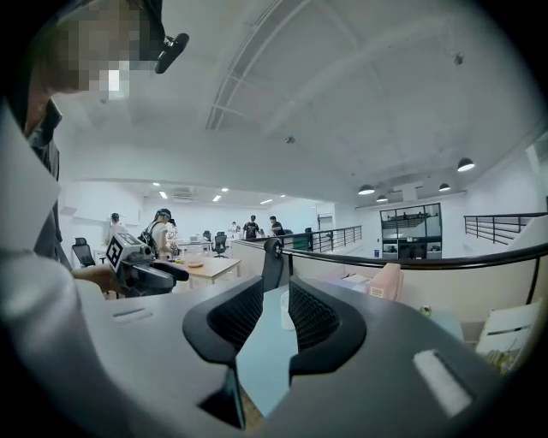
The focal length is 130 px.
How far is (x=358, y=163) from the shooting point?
12.780ft

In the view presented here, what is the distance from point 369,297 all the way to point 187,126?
11.118ft

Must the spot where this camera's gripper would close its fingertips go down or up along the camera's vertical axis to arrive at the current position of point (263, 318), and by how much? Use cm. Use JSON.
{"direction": "down", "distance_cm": 52.1}

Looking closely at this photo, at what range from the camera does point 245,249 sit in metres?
2.05

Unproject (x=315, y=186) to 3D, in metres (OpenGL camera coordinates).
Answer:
(1.326, 0.930, -4.069)

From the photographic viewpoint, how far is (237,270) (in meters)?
1.99

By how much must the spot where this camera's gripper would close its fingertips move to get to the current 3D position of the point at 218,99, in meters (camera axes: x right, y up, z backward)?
(-0.947, 1.999, -1.541)

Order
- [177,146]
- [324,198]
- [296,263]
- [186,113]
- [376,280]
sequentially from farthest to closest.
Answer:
[324,198]
[177,146]
[186,113]
[296,263]
[376,280]

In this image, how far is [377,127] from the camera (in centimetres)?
237.0

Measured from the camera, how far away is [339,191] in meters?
4.75

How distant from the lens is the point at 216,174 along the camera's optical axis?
8.498 feet

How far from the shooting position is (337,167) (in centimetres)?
420.4

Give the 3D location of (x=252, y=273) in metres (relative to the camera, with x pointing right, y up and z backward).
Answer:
(-0.337, -0.869, -1.779)

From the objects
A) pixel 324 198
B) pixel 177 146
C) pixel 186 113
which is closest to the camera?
pixel 186 113

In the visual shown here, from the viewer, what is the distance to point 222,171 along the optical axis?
2.66 meters

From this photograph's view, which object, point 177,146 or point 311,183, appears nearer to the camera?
point 177,146

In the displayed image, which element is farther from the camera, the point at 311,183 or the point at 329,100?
the point at 311,183

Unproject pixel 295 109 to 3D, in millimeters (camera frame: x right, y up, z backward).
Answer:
(420, 2136, -2167)

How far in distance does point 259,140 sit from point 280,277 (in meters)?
3.16

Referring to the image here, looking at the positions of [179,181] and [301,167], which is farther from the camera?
[301,167]

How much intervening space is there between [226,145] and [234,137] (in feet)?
0.97

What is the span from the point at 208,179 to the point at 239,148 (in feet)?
3.38

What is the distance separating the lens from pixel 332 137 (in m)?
2.96

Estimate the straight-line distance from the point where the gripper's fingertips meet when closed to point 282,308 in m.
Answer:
0.58

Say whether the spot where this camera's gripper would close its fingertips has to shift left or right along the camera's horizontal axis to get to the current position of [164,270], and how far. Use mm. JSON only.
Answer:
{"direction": "left", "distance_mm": 261}

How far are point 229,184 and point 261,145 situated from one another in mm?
1312

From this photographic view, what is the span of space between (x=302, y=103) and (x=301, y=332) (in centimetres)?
303.2
